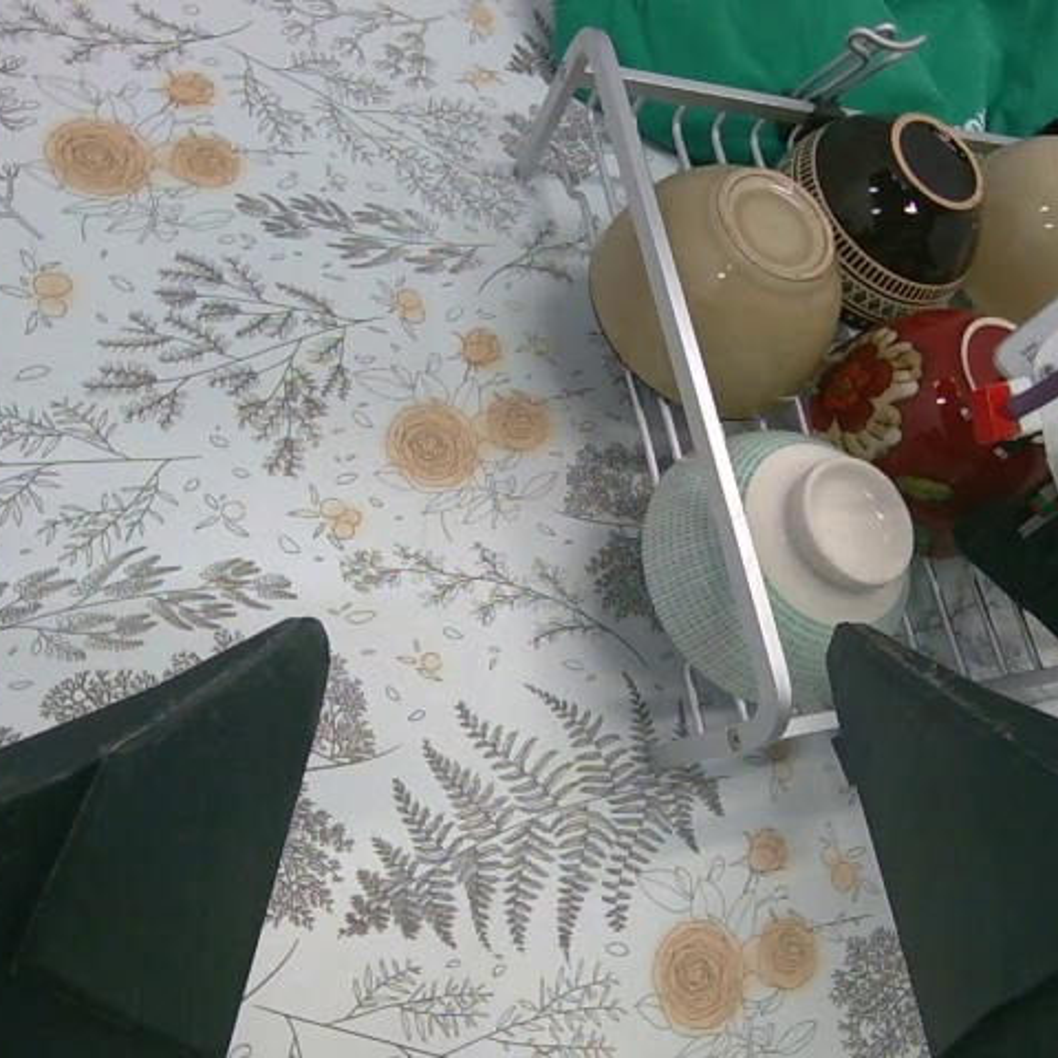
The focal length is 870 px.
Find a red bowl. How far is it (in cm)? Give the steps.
Pixel: (889, 402)
Edge pixels: (872, 329), (1015, 494)
Size in the image = √((1015 − 872)² + (494 − 329)²) = 218 px
Physical size ≈ 9.1 cm
Distance = focal length × physical size ÷ size in the image = 870 × 9.1 ÷ 218 = 36.3 cm
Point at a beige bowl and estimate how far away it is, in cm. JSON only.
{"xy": [750, 241], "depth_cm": 32.8}
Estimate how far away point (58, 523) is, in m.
0.303
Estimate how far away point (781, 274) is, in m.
0.328
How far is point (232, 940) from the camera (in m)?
0.112
